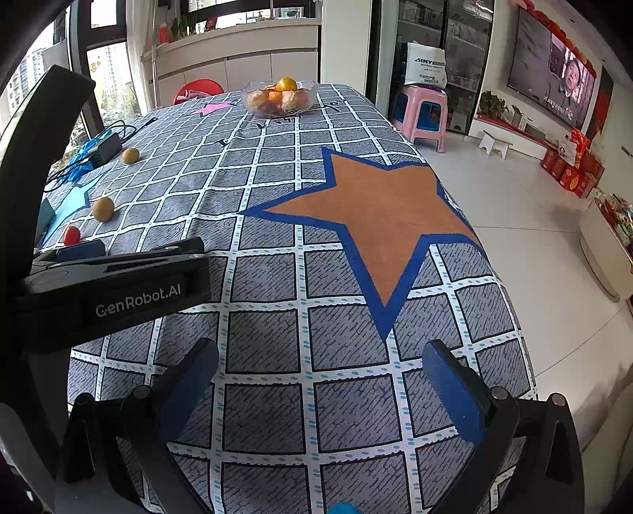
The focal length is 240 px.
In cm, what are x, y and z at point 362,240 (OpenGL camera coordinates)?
(2.8, 1.9, -15.4)

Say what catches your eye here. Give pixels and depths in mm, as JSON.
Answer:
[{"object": "orange star", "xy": [380, 214], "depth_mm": 168}]

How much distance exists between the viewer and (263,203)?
0.590 feet

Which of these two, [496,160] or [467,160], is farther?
[496,160]

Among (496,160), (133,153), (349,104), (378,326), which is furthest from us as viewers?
(496,160)

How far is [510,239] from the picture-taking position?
36.83 inches

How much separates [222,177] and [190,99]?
1184 millimetres

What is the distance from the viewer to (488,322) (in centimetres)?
11.2

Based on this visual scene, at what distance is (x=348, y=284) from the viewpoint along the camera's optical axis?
0.14m

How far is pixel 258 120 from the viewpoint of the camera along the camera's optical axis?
0.31 metres

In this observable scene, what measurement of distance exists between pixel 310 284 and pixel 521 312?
0.98 meters

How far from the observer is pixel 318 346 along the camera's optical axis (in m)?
0.11

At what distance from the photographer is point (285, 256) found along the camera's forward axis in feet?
0.49

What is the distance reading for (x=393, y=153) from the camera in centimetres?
22.1

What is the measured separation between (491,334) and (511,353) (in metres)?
0.02

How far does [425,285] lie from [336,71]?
149.5 centimetres

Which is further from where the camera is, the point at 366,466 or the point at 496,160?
the point at 496,160

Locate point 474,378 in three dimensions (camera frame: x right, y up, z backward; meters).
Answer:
(0.056, -0.039, -0.069)
